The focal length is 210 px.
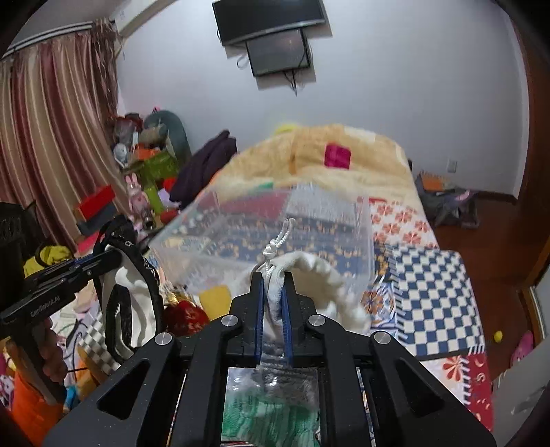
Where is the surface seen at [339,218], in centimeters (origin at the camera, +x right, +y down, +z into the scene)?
(14.4, -1.9, 41.6)

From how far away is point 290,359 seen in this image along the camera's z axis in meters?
0.064

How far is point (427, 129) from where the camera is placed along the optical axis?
105.3 centimetres

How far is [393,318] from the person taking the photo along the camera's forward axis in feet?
0.628

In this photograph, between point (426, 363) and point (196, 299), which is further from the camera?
point (196, 299)

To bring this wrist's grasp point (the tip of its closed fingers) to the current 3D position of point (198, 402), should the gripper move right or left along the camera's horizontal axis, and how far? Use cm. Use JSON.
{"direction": "left", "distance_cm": 1.9}

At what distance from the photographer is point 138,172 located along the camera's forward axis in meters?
1.439

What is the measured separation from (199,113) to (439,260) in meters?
1.834

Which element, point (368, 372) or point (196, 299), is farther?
point (196, 299)

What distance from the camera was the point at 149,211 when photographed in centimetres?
105.6

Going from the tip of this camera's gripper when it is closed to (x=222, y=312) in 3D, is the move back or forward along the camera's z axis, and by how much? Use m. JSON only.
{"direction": "forward", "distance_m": 0.064}

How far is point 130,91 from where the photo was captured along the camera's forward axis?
1.495 metres

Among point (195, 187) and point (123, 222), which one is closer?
point (123, 222)

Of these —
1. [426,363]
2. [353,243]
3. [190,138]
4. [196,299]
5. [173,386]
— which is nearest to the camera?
[173,386]

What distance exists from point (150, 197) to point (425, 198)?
162.4 centimetres

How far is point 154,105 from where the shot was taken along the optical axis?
1.555 meters

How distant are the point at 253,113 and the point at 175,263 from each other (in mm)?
1484

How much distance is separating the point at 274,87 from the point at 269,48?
11.94 inches

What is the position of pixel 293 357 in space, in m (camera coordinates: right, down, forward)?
(0.008, 0.044, 0.062)

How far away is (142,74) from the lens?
1362 mm

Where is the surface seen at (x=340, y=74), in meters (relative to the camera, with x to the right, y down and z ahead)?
(0.470, -1.005, 1.062)

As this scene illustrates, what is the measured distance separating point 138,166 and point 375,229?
5.524 feet

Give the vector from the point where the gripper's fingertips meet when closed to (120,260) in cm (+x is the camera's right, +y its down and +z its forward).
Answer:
(-14.4, -0.5, 3.9)

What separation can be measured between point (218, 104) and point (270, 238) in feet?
5.006

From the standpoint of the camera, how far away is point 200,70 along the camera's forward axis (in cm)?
127.8

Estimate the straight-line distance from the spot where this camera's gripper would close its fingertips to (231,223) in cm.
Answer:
28.0

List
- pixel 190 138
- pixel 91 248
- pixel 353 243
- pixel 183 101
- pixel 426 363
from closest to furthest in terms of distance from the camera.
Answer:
pixel 426 363
pixel 353 243
pixel 91 248
pixel 183 101
pixel 190 138
